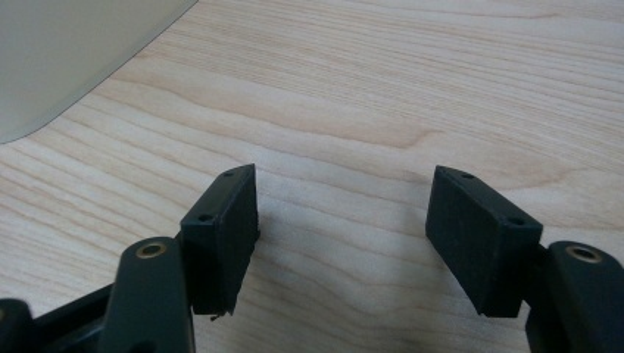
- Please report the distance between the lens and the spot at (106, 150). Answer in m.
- Approximately 0.125 m
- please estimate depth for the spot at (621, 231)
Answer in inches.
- Approximately 4.2 in
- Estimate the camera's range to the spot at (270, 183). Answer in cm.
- Approximately 11.7 cm
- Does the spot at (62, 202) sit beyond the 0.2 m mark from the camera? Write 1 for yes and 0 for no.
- 0
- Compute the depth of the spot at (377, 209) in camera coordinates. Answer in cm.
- Approximately 11.1 cm
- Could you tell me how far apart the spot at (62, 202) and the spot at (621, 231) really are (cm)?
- Approximately 19.4 cm
